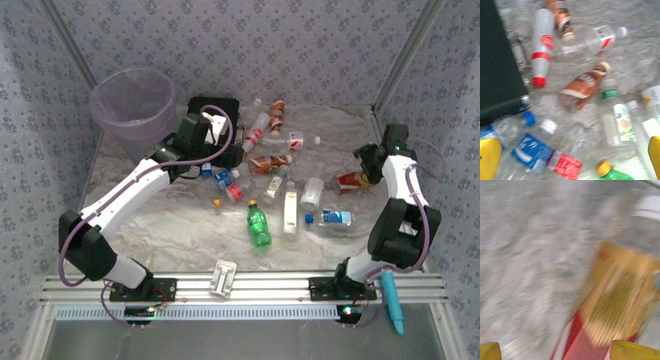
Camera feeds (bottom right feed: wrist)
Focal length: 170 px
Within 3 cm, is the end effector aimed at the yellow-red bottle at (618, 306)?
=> Nope.
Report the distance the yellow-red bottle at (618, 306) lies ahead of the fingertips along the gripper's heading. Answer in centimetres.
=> 4.6 cm.
